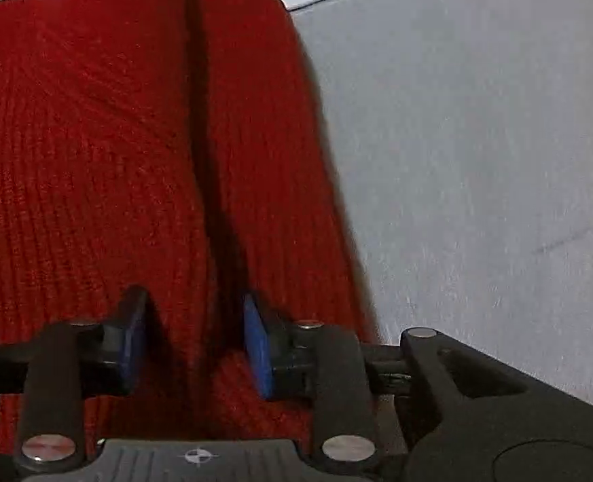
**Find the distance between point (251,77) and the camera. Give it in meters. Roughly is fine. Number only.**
0.21

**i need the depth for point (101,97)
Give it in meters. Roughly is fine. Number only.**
0.17

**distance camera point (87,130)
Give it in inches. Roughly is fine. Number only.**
6

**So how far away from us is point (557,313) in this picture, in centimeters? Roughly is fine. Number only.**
21

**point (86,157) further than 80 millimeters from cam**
yes

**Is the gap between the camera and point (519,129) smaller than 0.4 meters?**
yes

